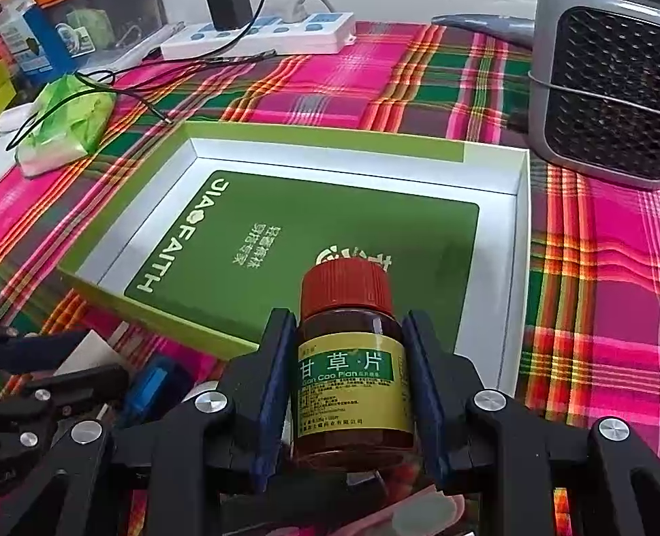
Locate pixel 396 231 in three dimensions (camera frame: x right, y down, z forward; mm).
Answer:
(37, -20, 231)

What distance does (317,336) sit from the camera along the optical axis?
0.10 metres

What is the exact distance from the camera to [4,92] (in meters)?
0.47

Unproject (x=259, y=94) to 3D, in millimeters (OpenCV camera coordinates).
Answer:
(-66, -159, 360)

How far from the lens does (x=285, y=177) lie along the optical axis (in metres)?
0.28

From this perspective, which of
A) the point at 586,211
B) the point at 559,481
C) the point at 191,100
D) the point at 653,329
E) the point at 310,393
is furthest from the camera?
the point at 191,100

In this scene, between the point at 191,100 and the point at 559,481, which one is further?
the point at 191,100

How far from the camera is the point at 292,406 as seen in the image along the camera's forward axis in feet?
0.34

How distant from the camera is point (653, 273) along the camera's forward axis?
183 mm

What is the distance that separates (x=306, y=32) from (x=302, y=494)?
42.7 cm

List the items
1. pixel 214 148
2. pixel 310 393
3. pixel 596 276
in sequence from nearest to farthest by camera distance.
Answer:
pixel 310 393 → pixel 596 276 → pixel 214 148

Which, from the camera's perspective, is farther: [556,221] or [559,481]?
[556,221]

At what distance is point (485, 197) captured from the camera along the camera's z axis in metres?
0.23

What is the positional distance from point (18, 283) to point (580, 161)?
1.326 feet

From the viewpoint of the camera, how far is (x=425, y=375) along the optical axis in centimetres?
9.2

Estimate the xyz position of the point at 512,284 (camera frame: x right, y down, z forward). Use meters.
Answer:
(0.090, 0.010, 0.193)

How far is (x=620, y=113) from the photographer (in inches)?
7.34

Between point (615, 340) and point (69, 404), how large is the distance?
24.7cm

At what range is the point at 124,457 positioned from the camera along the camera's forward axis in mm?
68

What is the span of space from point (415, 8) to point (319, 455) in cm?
61.3

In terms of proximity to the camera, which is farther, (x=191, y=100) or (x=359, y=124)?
(x=191, y=100)

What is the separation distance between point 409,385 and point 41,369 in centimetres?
17.8

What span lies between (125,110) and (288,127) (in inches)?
10.32
